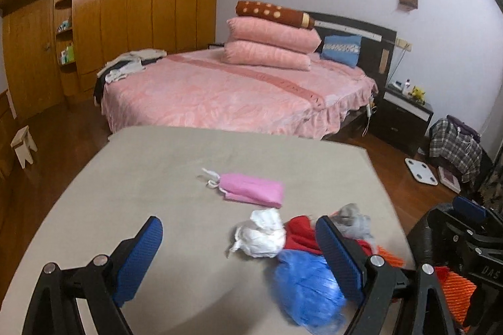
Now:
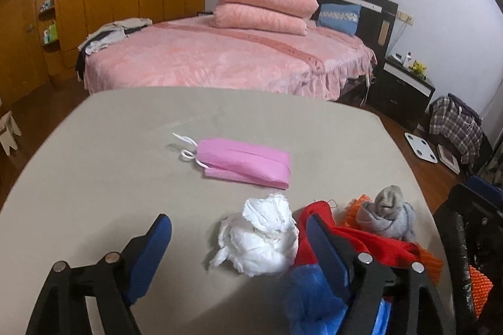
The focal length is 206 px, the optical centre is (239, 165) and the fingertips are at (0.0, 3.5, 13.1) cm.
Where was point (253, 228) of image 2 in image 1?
[257, 227]
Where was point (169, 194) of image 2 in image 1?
[199, 210]
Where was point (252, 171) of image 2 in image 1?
[257, 195]
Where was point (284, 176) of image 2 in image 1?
[278, 199]
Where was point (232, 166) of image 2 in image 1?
[243, 192]
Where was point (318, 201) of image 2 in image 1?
[300, 216]
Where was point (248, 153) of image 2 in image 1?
[254, 183]
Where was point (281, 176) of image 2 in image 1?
[276, 199]
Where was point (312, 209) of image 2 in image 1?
[296, 221]
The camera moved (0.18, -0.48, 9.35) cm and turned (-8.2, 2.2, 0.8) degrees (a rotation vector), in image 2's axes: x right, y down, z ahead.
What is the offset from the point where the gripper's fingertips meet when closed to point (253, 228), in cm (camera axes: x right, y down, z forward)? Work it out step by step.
Same point in image 1: (257, 227)
Lens distortion: small
Without the rotation = (257, 227) rotated by (8.2, -2.2, -0.8) degrees = (249, 196)
Shift in y = 196 - 228 = -32 px
Pixels from centre = 196 - 165 = 31 px
Depth = (focal length * move down - pixels from centre * move ahead) / shift = (206 * (-0.48) - 31 * 9.35) / (-32) = (-98.88 - 289.85) / (-32) = -388.73 / (-32) = 12.1 cm
Right of the camera ~ 0.9 cm
Down from the camera ~ 3.9 cm
Offset = (right, down, depth) - fingertips = (0.9, 3.9, 12.1) - (0.0, 3.5, 13.1) = (0.9, 0.4, -1.0) cm
Between the fingers? yes
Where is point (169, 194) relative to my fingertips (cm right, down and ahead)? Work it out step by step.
Same point in image 1: (199, 210)
Lens distortion: too large to triangulate
Depth ~ 18.1 cm
Right of the camera ~ -6.5 cm
Down from the camera ~ 2.7 cm
Offset = (right, down, depth) - fingertips = (-6.5, 2.7, 18.1) - (0.0, 3.5, 13.1) = (-6.5, -0.8, 5.0) cm
Between the fingers? no
